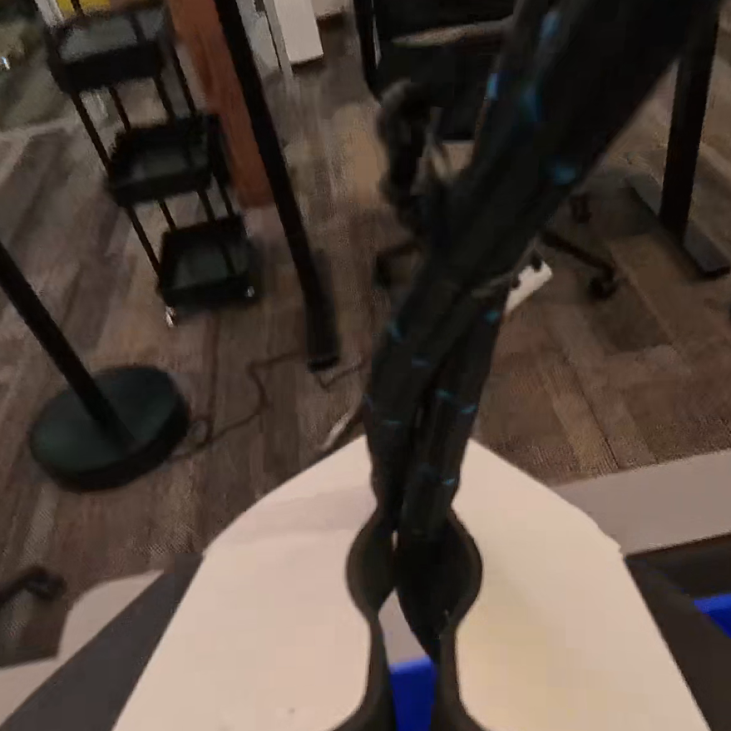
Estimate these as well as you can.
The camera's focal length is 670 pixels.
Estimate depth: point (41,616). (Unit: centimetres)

134.3 centimetres.

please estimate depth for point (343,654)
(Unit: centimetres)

7.4 centimetres.

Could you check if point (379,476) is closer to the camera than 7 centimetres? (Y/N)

N.

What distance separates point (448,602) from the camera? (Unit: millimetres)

99 millimetres.

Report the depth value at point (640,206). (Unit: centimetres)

210.8 centimetres.

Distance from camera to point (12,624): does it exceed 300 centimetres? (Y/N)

N.

